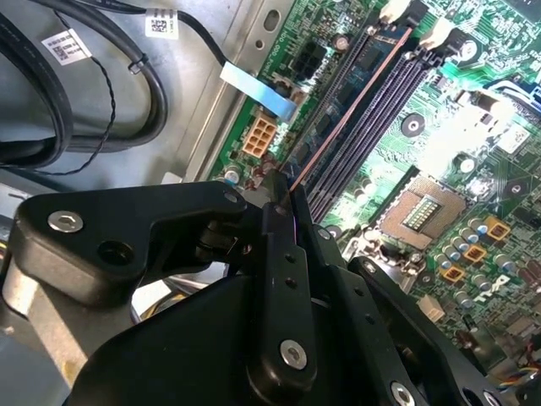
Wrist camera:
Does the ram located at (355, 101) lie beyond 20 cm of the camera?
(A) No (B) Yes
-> A
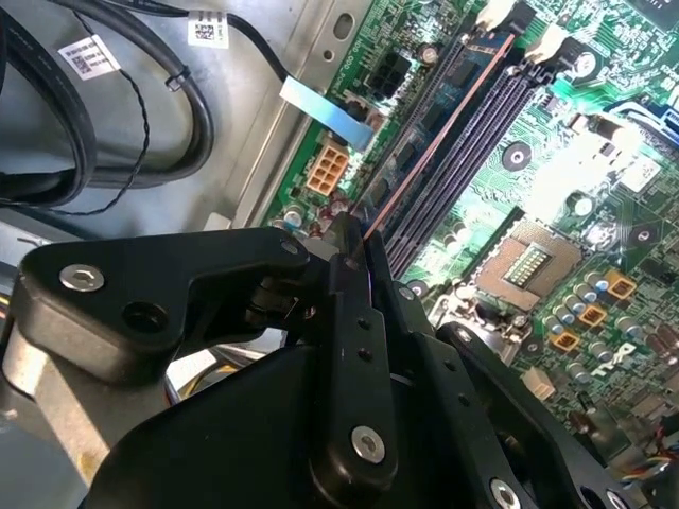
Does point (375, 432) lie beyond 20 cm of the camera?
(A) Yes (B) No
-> B
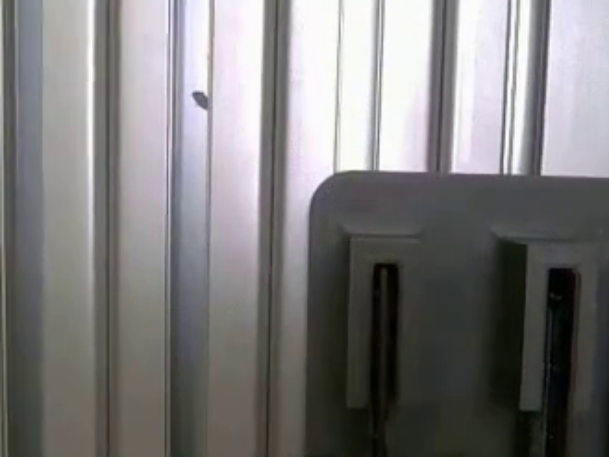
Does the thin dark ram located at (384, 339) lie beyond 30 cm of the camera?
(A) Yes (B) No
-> B
